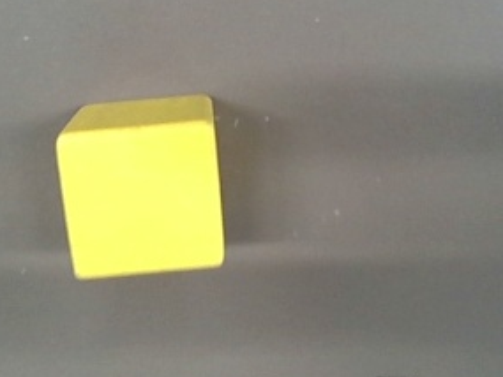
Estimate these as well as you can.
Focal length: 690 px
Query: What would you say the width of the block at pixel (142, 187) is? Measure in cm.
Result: 5.1 centimetres or so.
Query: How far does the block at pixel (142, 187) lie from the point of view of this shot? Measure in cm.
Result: The block at pixel (142, 187) sits about 21.7 centimetres away.
